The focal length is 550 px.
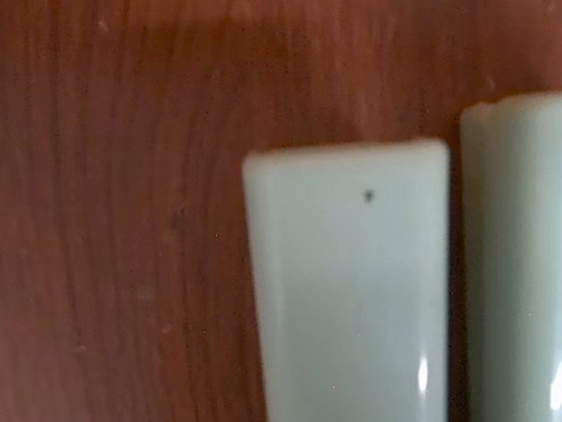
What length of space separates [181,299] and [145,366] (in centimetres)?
1.5

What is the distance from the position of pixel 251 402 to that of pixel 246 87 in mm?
57

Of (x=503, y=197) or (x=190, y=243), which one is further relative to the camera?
(x=190, y=243)

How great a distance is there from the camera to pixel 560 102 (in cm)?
7.3

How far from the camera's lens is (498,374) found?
0.269 feet

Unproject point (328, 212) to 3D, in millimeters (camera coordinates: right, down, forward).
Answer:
(6, 1, 72)

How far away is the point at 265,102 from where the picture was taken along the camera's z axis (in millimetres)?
105

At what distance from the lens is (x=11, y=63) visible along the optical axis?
0.103m

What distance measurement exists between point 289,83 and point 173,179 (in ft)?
0.088

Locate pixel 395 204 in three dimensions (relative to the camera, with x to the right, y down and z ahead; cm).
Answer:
(1.5, 0.0, 7.2)

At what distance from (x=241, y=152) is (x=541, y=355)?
0.201ft

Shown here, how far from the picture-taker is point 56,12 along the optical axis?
10.3 centimetres

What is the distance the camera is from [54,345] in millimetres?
108

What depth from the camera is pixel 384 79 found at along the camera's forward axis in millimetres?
105

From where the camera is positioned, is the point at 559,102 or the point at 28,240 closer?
the point at 559,102

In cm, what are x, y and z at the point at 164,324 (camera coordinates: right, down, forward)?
(-2.3, 2.1, 10.9)

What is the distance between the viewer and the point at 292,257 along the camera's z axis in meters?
0.073

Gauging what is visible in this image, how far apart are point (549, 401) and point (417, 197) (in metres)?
0.035

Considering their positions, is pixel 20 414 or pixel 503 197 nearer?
pixel 503 197

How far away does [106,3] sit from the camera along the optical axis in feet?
0.337
